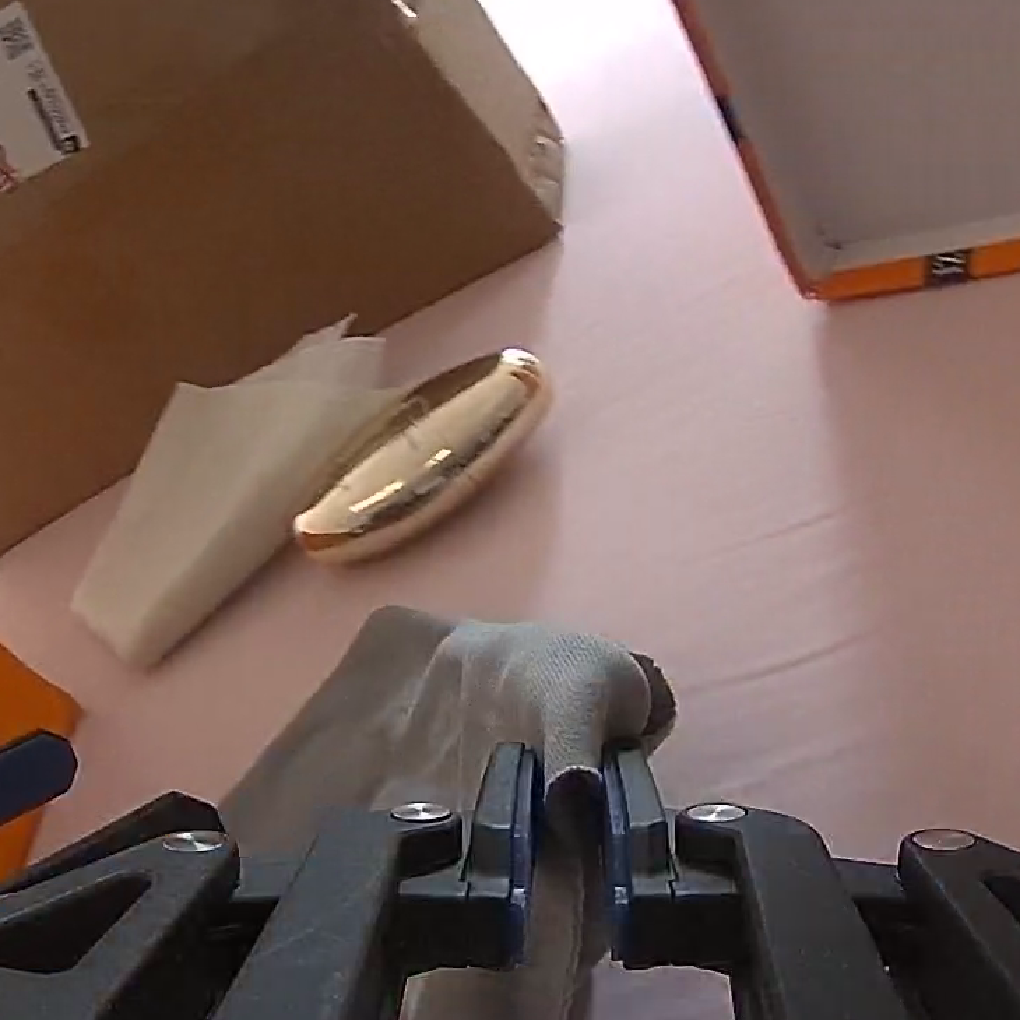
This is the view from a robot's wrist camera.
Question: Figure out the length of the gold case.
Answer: End to end, the gold case spans about 0.098 meters.

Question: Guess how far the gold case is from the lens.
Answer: Relative to the camera, the gold case sits at a depth of 0.340 meters.

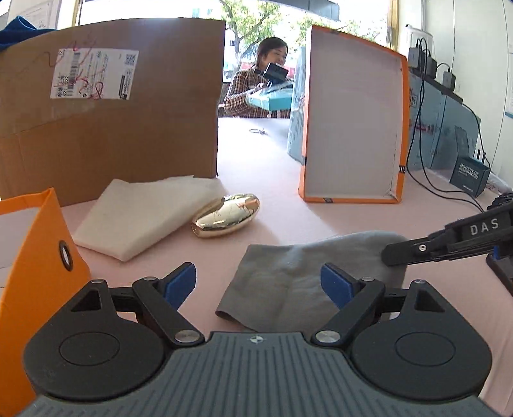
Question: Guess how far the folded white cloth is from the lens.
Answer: Relative to the camera, the folded white cloth sits at a depth of 0.278 meters.

